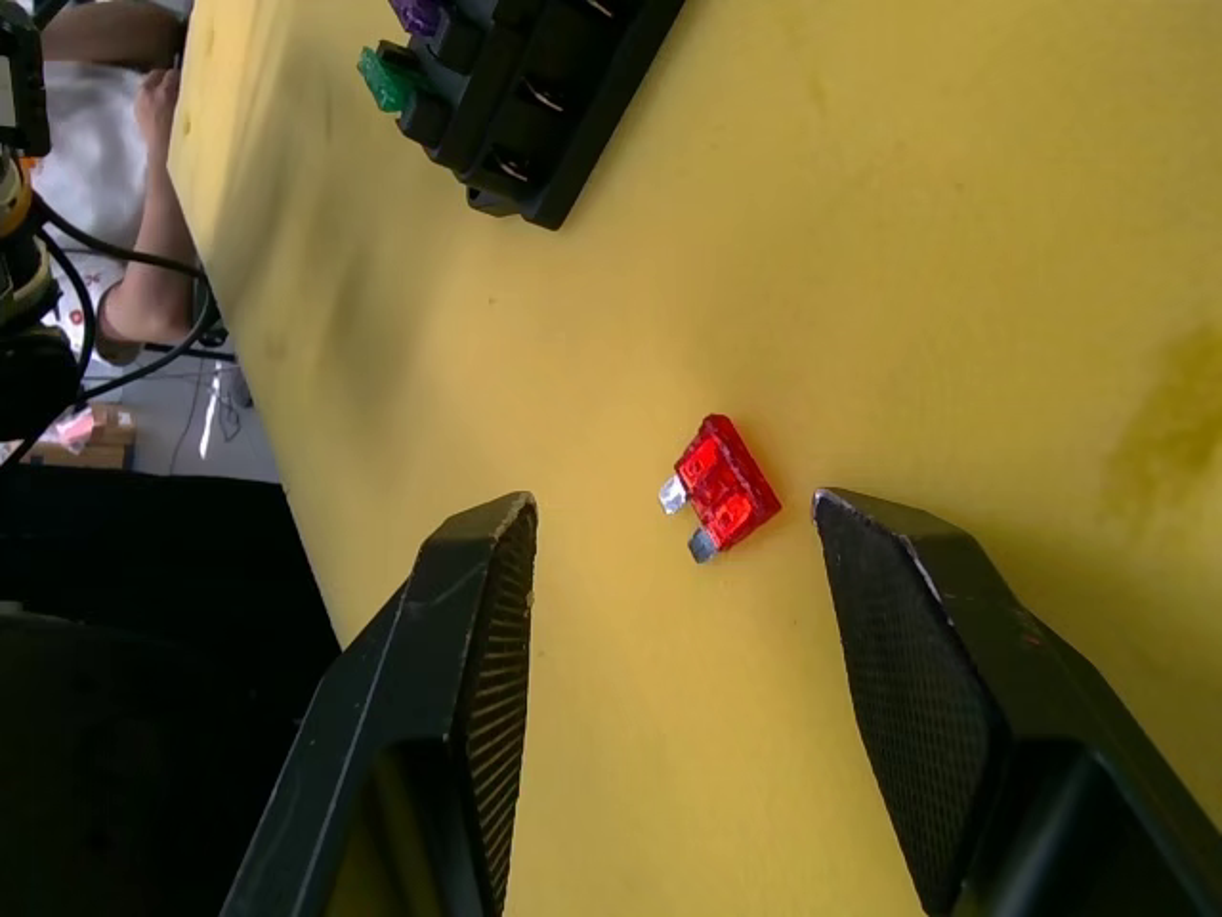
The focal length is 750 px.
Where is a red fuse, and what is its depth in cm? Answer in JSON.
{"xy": [718, 478], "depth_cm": 11.6}
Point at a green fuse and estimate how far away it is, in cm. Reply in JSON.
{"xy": [392, 85], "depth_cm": 14.1}
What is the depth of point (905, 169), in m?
0.098
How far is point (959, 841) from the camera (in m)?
0.063
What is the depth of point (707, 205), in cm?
12.6
